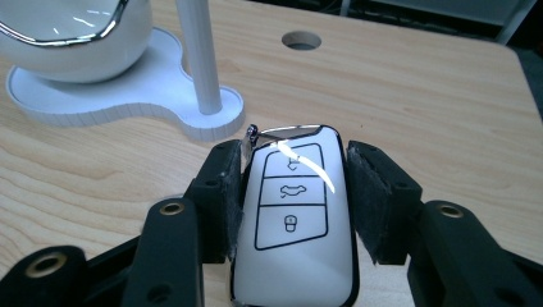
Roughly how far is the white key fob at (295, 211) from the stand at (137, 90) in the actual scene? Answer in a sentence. A string stretched from the white key fob at (295, 211) to the stand at (137, 90) would measure 9.1 in.
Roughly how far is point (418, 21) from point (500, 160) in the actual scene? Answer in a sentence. A string stretched from point (418, 21) to point (500, 160) would measure 71.9 in.
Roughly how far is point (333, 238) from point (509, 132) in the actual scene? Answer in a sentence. A string stretched from point (333, 238) to point (509, 132) would measure 10.3 in.
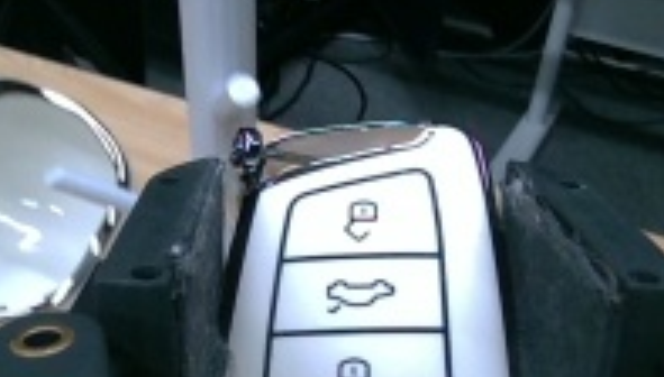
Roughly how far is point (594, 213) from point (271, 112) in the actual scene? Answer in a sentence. A string stretched from point (594, 213) to point (271, 112) would measure 67.7 in.
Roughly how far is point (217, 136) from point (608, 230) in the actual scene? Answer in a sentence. A string stretched from point (217, 136) to point (608, 230) would measure 5.4 in.
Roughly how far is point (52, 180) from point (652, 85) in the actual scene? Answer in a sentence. A string stretched from point (52, 180) to point (652, 85) would measure 78.7 in.
